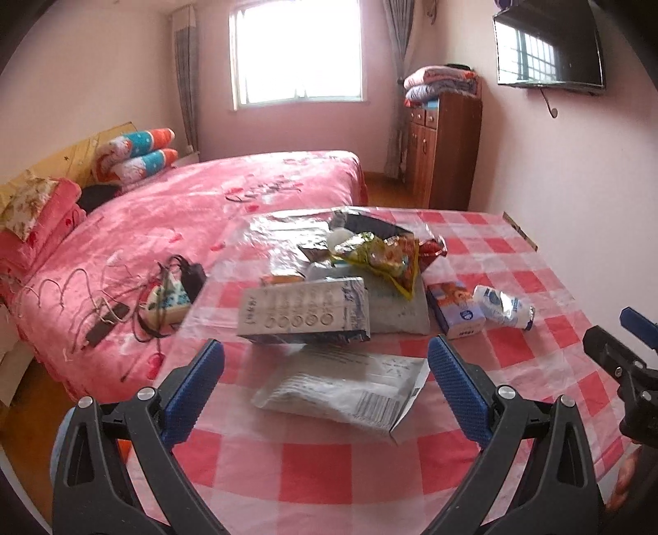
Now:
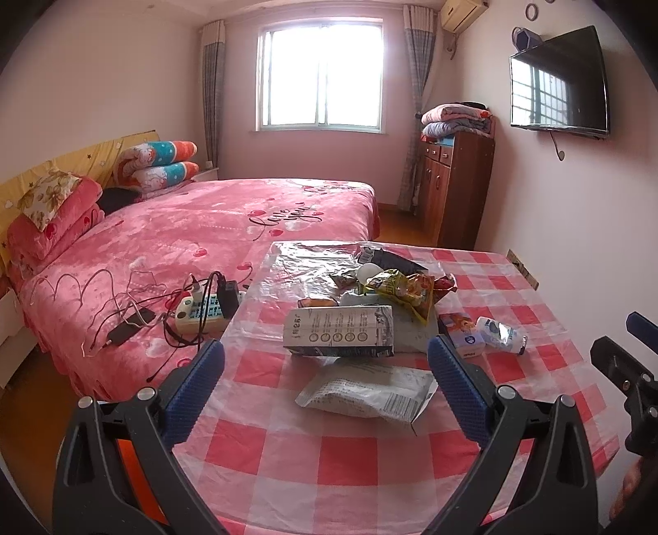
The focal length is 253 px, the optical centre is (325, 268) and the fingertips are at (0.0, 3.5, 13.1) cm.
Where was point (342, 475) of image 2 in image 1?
[308, 490]
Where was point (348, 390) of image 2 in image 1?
[310, 389]
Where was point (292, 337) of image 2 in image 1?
[246, 323]
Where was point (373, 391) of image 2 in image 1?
[341, 390]
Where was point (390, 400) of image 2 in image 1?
[362, 401]
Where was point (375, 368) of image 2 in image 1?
[346, 358]
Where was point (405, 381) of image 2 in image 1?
[383, 373]
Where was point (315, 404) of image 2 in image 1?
[273, 405]
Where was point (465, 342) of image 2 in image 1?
[461, 318]
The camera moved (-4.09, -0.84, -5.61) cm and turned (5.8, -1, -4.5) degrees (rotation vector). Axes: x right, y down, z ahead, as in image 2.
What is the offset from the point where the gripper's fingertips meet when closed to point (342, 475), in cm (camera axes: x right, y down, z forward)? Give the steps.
Same point in image 1: (308, 490)
Lens distortion: too large to triangulate
Depth by eye: about 17.7 cm
Right of the camera: about 1.6 cm
Down from the camera: about 19.2 cm
From the fingertips = (right, down, depth) - fingertips = (1.6, 19.2, 17.7) - (0.0, 3.5, 13.1) = (1.6, 15.7, 4.6) cm
Would closing now pinch that exact spot? no
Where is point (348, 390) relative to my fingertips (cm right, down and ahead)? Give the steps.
Same point in image 1: (310, 389)
Lens distortion: too large to triangulate
Depth by eye: about 23.5 cm
Right of the camera: about 2.4 cm
Down from the camera: about 12.4 cm
From the fingertips = (right, down, depth) - fingertips = (2.4, 12.4, 23.5) - (0.0, 3.5, 13.1) = (2.4, 8.9, 10.4) cm
Would closing now pinch that exact spot? no
